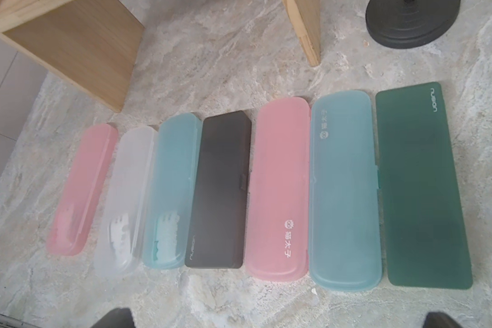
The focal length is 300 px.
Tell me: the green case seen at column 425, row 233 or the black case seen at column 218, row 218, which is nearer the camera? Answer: That's the green case.
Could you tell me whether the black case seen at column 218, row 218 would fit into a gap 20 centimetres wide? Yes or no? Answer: Yes
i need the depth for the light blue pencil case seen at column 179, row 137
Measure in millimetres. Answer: Roughly 472 millimetres from the viewpoint.
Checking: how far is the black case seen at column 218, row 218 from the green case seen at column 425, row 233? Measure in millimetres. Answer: The distance is about 236 millimetres.
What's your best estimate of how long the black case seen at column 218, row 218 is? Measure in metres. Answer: About 0.193 metres, I think.
